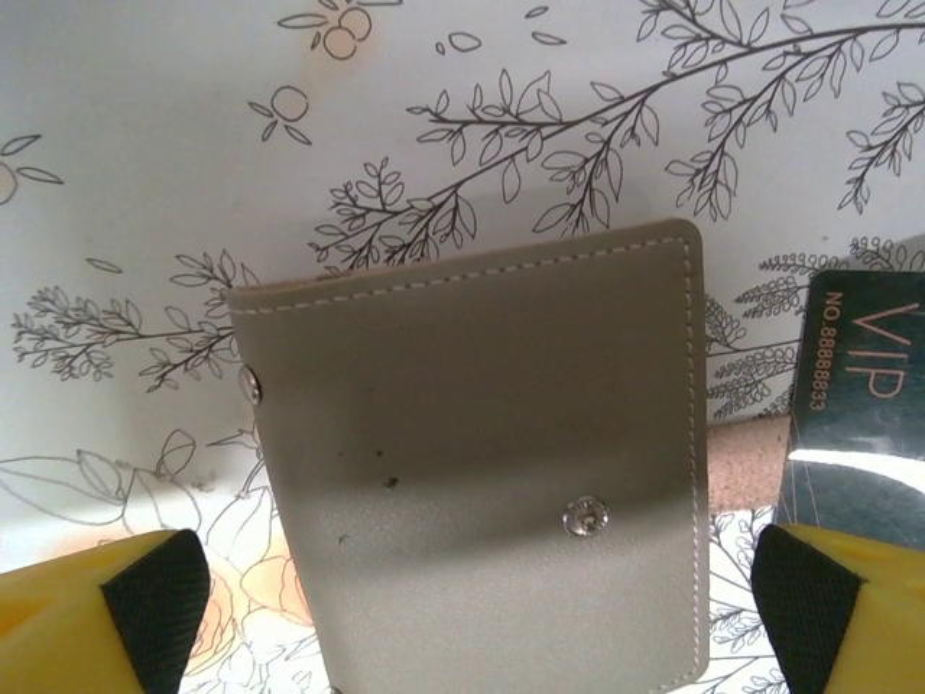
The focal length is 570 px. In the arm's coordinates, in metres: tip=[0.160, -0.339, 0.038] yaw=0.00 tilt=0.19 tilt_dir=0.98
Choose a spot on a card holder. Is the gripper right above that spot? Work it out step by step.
Card holder: pixel (477, 434)
Spot straight below the gripper: (471, 518)
Offset right in the image: about 0.001 m
Offset up in the image: about 0.017 m
Image right, in the arm's axes = (cos(yaw), sin(yaw)) = (cos(0.00), sin(0.00)) = (1.000, 0.000)
Image up, in the arm's axes = (-sin(yaw), cos(yaw)) = (0.000, 1.000)
Move = offset right * image right + offset up * image up = 0.001 * (1.000, 0.000) + 0.017 * (0.000, 1.000) = (0.001, 0.017) m
Goal = tip + move = (0.160, -0.339) + (0.001, 0.017) = (0.161, -0.322) m
Length of the move = sqrt(0.001^2 + 0.017^2) = 0.017 m
Lined up (within 0.02 m)? 0.017 < 0.02, so yes
